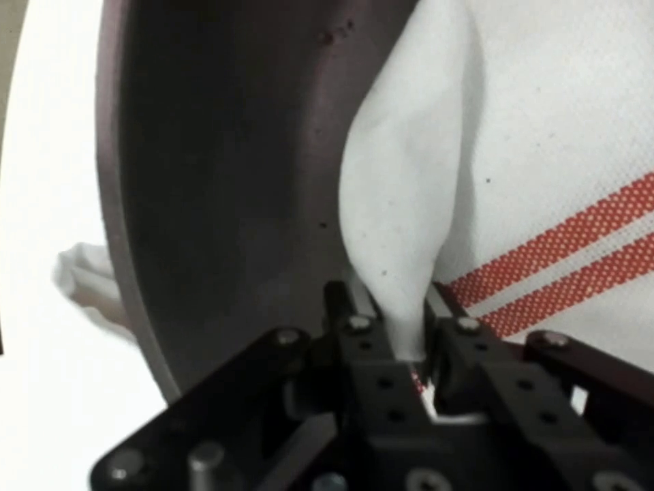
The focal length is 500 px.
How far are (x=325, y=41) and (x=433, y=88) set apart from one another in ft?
0.13

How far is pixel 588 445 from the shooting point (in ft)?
0.27

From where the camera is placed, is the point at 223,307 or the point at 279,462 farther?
the point at 223,307

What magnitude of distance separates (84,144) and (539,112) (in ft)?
0.56

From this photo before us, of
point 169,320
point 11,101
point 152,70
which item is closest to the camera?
point 152,70

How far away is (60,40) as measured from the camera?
0.609 ft

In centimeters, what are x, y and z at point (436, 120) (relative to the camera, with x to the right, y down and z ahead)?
(3.0, -3.5, 14.1)

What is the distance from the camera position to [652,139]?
142 mm

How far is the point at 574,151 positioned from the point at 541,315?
52 mm

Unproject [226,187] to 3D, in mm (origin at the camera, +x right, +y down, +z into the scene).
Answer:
(-33, -19, 164)

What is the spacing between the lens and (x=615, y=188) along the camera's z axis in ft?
0.48

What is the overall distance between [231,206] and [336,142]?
0.04 metres

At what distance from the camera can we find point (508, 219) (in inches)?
6.21

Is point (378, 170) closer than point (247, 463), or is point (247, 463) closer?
point (247, 463)

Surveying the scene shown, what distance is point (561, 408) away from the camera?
95 mm

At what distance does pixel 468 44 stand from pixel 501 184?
4.2 cm

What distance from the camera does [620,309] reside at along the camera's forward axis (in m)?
0.16

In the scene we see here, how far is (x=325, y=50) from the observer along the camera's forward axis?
157 millimetres

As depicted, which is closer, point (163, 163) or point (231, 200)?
point (163, 163)

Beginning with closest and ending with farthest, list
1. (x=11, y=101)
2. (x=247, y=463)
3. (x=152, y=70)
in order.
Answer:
(x=247, y=463), (x=152, y=70), (x=11, y=101)

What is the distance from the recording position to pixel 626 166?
145 millimetres

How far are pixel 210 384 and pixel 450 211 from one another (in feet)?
0.28

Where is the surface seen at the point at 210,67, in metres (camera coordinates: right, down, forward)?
(-0.034, -0.052, 0.143)
